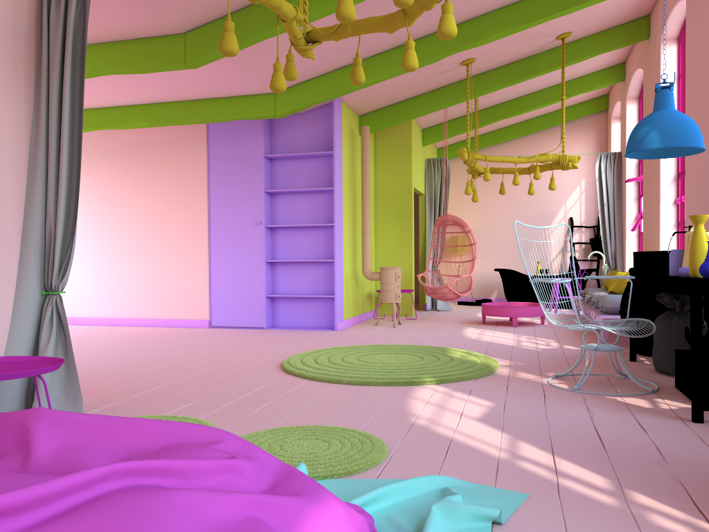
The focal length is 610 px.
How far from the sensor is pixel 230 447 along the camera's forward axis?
1.85 metres

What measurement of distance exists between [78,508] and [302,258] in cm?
705

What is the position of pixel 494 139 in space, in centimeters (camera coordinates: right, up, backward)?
(286, 273, -1257)

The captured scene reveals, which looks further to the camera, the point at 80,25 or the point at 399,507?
the point at 80,25

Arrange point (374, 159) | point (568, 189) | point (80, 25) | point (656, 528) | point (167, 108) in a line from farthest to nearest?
point (568, 189) > point (374, 159) > point (167, 108) > point (80, 25) > point (656, 528)

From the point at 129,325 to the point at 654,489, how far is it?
7.74 m

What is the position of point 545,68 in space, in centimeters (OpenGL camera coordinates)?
(263, 280, -842)

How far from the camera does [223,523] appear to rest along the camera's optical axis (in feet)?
4.91

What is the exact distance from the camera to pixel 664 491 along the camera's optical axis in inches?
97.6

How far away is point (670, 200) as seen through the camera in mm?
7502

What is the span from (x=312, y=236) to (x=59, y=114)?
15.8 ft

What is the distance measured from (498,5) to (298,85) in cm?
240

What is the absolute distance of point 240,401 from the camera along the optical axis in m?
4.11

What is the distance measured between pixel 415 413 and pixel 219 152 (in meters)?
5.73

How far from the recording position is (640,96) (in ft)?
32.2

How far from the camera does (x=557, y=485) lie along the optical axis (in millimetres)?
2551

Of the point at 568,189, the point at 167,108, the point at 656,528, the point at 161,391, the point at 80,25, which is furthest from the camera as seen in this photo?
the point at 568,189

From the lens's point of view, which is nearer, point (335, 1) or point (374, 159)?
point (335, 1)

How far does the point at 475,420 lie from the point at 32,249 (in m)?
2.80

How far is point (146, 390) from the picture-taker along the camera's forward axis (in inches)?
176

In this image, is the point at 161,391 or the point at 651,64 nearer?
the point at 161,391

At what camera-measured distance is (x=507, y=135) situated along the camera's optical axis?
12.5 meters

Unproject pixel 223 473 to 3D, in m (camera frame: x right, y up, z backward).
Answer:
(-0.36, -0.55, -1.69)
